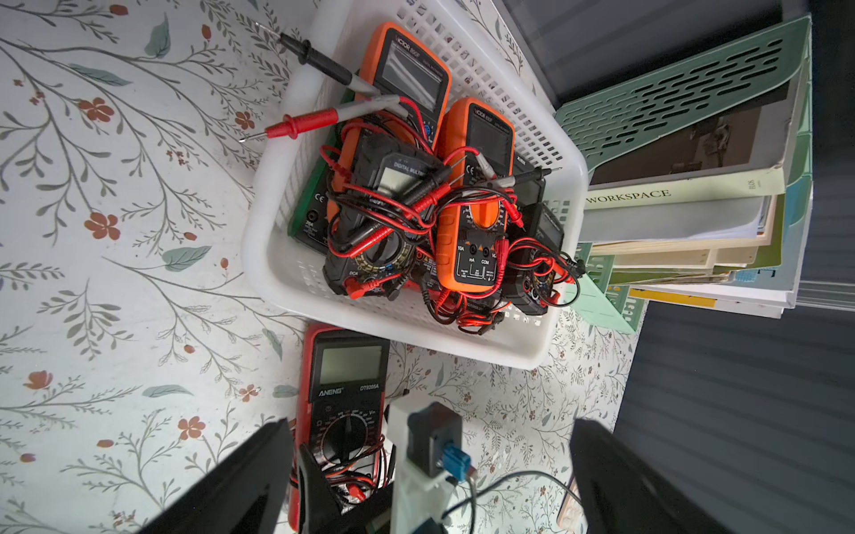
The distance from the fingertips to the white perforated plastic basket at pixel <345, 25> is 247 mm.
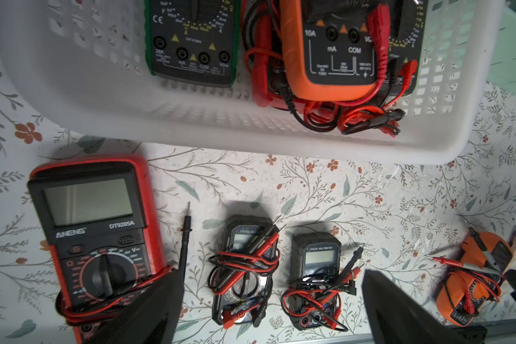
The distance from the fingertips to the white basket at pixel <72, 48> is 159 mm.
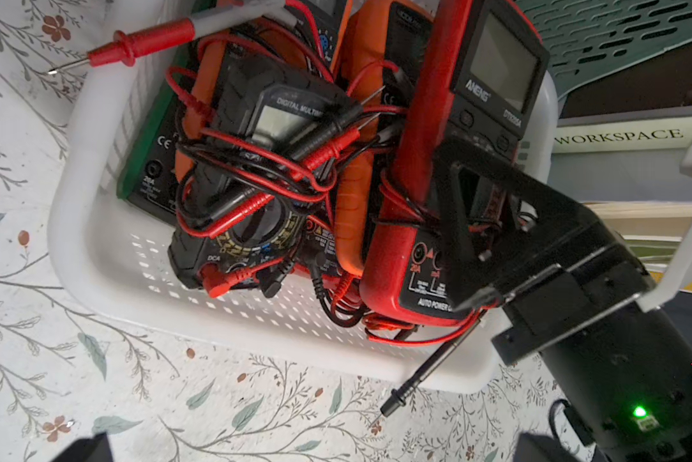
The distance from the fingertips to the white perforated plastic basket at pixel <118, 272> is 137 mm.
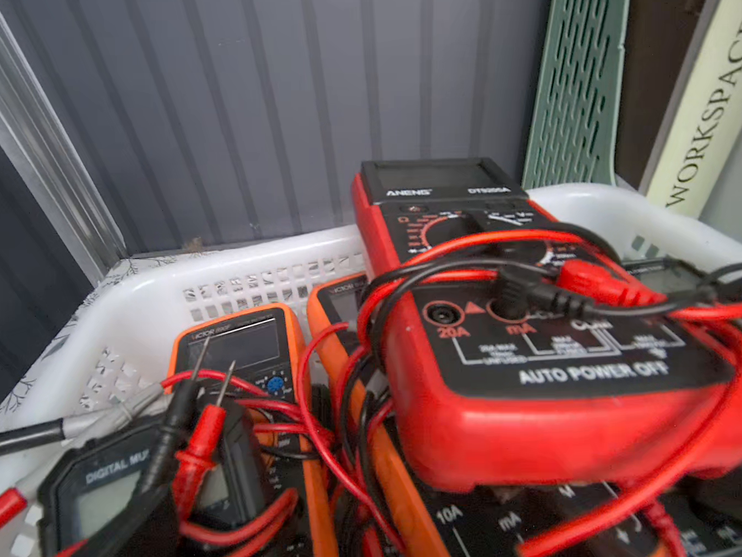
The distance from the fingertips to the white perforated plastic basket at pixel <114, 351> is 176 mm.
